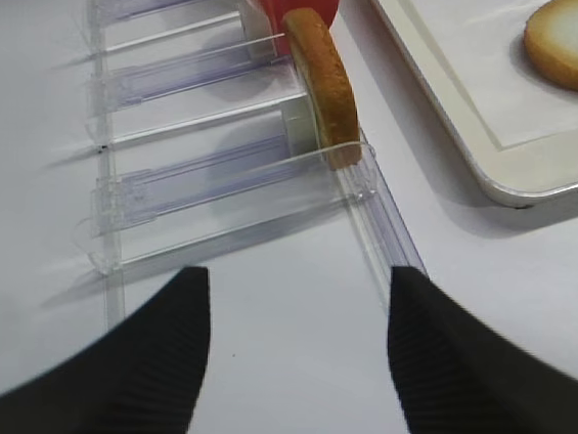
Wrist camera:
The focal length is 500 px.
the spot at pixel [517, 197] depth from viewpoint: 11.8 inches.
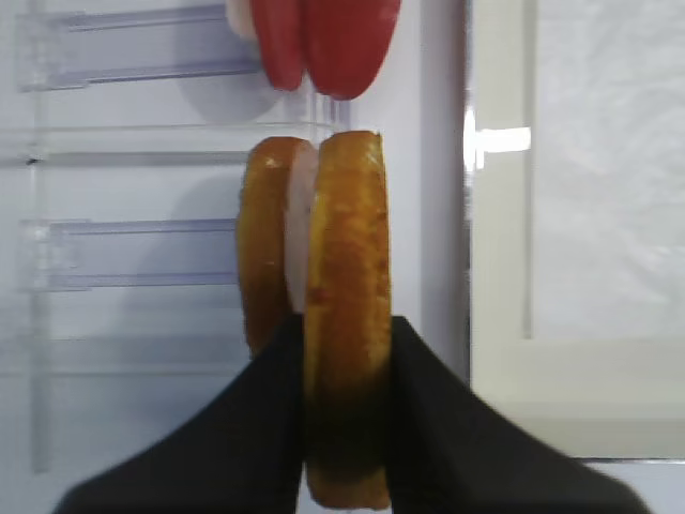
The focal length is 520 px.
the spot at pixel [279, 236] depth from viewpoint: 6.6 inches.
